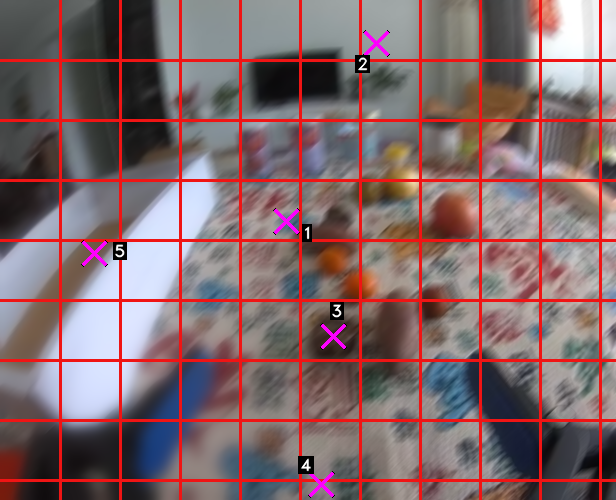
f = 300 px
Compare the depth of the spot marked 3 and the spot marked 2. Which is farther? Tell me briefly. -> The spot marked 2 is the more distant one.
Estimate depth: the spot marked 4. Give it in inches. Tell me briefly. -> Close to 6.1 inches.
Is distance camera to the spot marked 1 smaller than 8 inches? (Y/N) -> N.
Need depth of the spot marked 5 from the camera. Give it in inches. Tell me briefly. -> Depth: 17.8 inches.
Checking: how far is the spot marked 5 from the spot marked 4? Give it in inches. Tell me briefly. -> Just about 20.2 inches.
